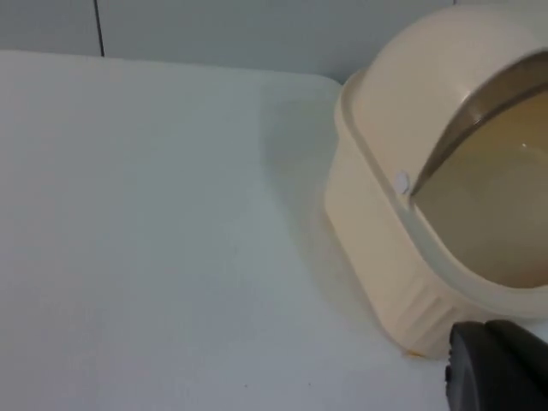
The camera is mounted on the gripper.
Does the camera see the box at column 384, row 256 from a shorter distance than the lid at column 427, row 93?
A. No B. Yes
A
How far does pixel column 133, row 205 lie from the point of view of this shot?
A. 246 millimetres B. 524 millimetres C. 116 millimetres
B
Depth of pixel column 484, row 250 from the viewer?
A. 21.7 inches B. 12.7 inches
A
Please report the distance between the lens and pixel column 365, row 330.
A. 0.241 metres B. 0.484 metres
B
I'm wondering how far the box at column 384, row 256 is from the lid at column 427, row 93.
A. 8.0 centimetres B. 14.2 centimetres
B
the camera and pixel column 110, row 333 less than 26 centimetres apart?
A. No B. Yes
A
